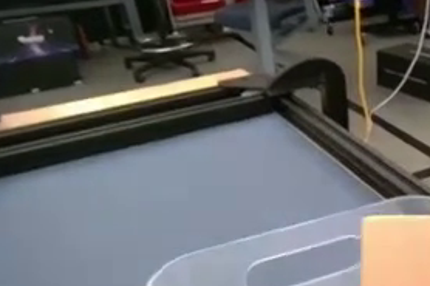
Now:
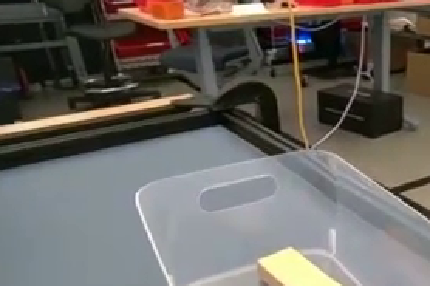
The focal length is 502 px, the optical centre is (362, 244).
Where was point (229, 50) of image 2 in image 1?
[285, 6]
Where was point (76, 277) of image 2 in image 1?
out of view
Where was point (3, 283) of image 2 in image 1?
out of view
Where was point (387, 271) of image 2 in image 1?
out of view
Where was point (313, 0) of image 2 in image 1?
out of view
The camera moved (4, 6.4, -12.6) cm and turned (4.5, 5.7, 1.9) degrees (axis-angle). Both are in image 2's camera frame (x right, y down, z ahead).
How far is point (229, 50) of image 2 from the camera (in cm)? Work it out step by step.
Match in image 1: (285, 6)
Lens distortion: small
With the camera's turn undone = (285, 6) rotated by (-4.5, -5.7, -1.9) degrees = (229, 52)
Parallax in y = 52 - 50 = 2 px, too small to triangulate
Estimated depth: about 305.9 cm
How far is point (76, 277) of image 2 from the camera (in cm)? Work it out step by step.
Match in image 1: out of view, so can't triangulate
Estimated depth: about 37.4 cm
